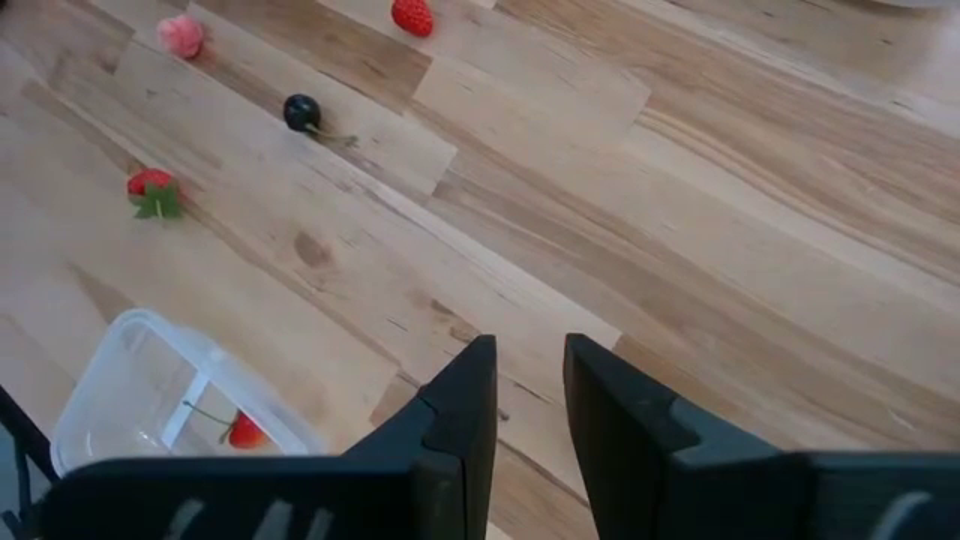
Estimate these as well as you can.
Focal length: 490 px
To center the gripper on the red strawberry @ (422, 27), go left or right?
left
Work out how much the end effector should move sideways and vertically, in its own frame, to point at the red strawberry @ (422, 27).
56 mm left, then 94 mm up
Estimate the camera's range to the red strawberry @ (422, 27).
319 mm
